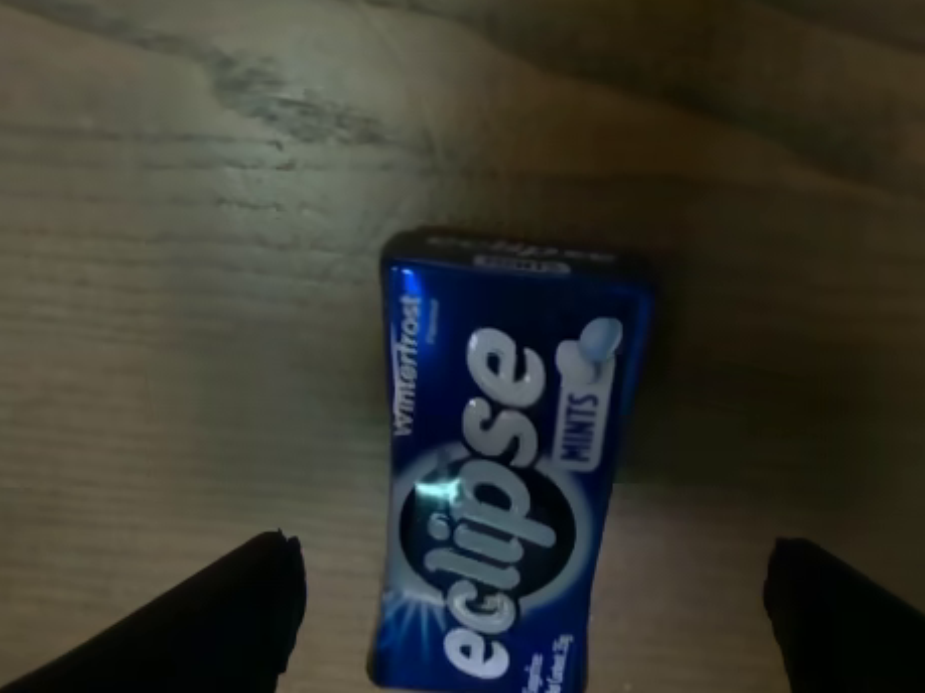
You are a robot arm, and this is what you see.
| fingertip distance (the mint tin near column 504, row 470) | 1.3 cm |
